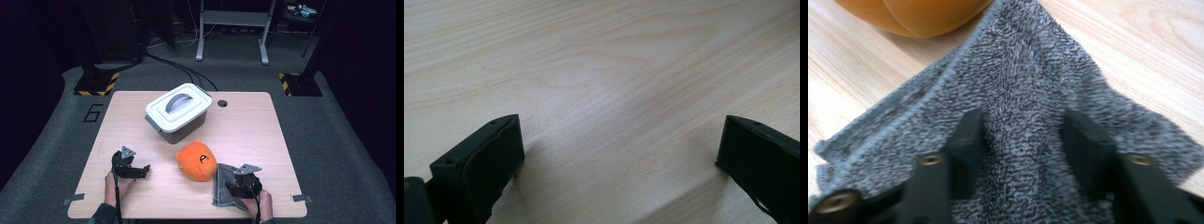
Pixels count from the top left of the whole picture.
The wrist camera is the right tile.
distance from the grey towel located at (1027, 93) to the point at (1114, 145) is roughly 46 millimetres
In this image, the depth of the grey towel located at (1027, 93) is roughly 100 millimetres.
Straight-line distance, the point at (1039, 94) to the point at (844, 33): 151 millimetres.
